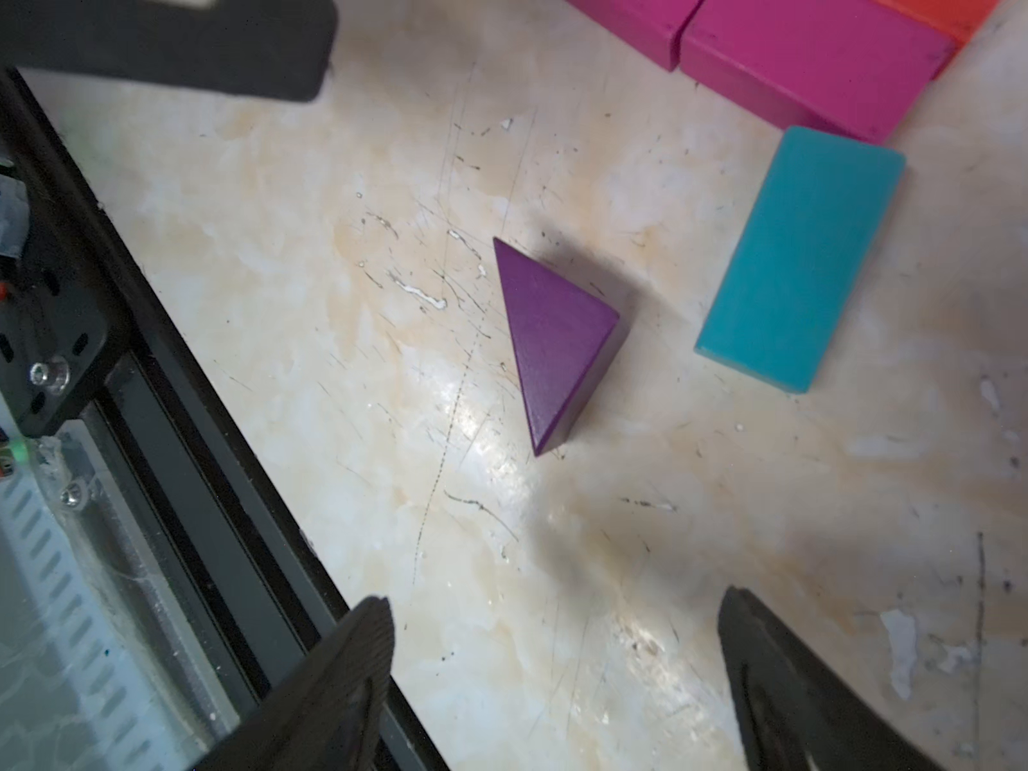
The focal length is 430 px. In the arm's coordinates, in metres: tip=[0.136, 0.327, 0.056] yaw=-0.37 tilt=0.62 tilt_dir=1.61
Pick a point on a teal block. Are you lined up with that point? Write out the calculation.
Teal block: at (833, 178)
Going straight down, the gripper lands at: (593, 555)
Gap right in the image ≈ 0.065 m
Gap up in the image ≈ 0.099 m
Image right, in the arm's axes = (cos(yaw), sin(yaw)) = (cos(-0.37), sin(-0.37)) = (0.932, -0.362)
Image up, in the arm's axes = (-sin(yaw), cos(yaw)) = (0.362, 0.932)
Move = gap right * image right + gap up * image up = 0.065 * (0.932, -0.362) + 0.099 * (0.362, 0.932) = (0.096, 0.069) m
Target = tip + move = (0.136, 0.327) + (0.096, 0.069) = (0.232, 0.396) m
Length of the move = sqrt(0.096^2 + 0.069^2) = 0.118 m
Lined up (within 0.02 m)? 0.118 >= 0.02, so no
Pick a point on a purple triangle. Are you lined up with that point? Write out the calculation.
Purple triangle: at (563, 325)
Going straight down, the gripper lands at: (593, 555)
Gap right in the image ≈ -0.003 m
Gap up in the image ≈ 0.063 m
Image right, in the arm's axes = (cos(yaw), sin(yaw)) = (cos(-0.37), sin(-0.37)) = (0.932, -0.362)
Image up, in the arm's axes = (-sin(yaw), cos(yaw)) = (0.362, 0.932)
Move = gap right * image right + gap up * image up = -0.003 * (0.932, -0.362) + 0.063 * (0.362, 0.932) = (0.020, 0.060) m
Target = tip + move = (0.136, 0.327) + (0.020, 0.060) = (0.156, 0.387) m
Length of the move = sqrt(0.020^2 + 0.060^2) = 0.063 m
Lined up (within 0.02 m)? 0.063 >= 0.02, so no
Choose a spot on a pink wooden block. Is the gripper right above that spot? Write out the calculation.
Pink wooden block: at (828, 65)
Going straight down, the gripper lands at: (593, 555)
Gap right in the image ≈ 0.065 m
Gap up in the image ≈ 0.127 m
Image right, in the arm's axes = (cos(yaw), sin(yaw)) = (cos(-0.37), sin(-0.37)) = (0.932, -0.362)
Image up, in the arm's axes = (-sin(yaw), cos(yaw)) = (0.362, 0.932)
Move = gap right * image right + gap up * image up = 0.065 * (0.932, -0.362) + 0.127 * (0.362, 0.932) = (0.107, 0.095) m
Target = tip + move = (0.136, 0.327) + (0.107, 0.095) = (0.243, 0.422) m
Length of the move = sqrt(0.107^2 + 0.095^2) = 0.143 m
Lined up (within 0.02 m)? 0.143 >= 0.02, so no
